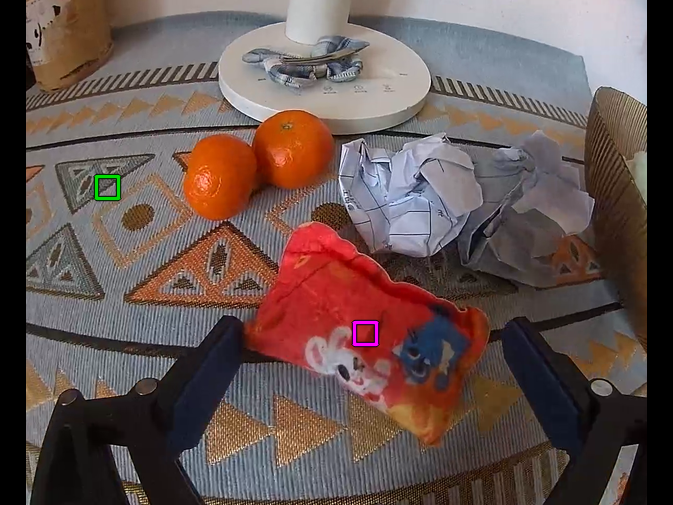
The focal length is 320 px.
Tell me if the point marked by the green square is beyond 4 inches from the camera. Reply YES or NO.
YES.
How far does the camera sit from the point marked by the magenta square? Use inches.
4.1 inches.
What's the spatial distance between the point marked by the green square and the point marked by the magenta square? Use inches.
6.4 inches.
